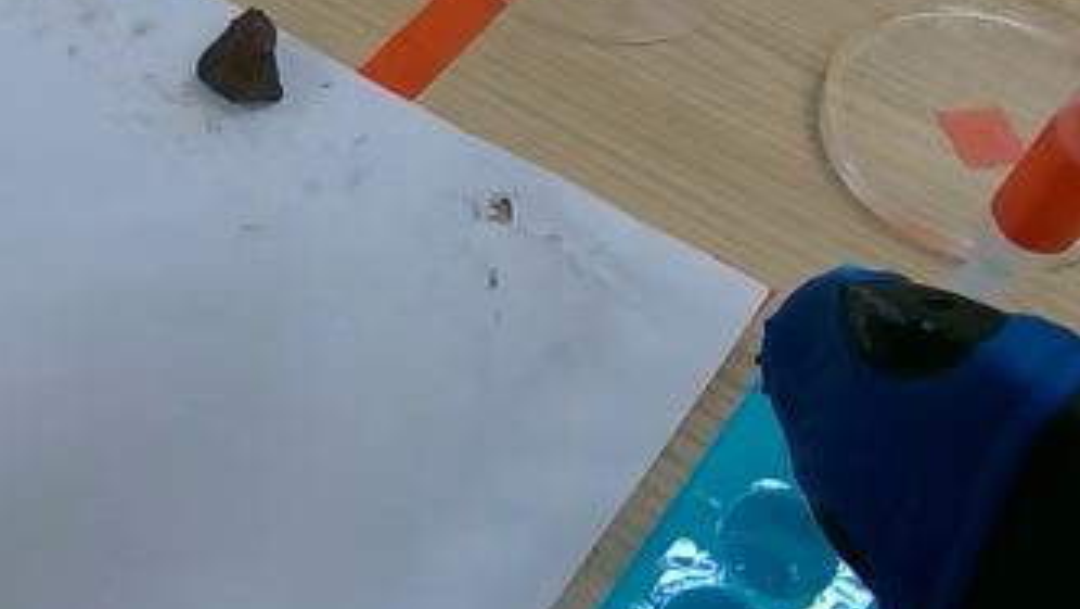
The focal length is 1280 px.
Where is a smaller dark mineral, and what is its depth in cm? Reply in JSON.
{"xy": [242, 70], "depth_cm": 35.8}
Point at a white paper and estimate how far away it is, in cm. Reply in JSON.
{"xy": [183, 451], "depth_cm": 30.5}
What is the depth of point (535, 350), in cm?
32.0
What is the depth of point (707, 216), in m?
0.34
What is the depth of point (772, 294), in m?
0.33
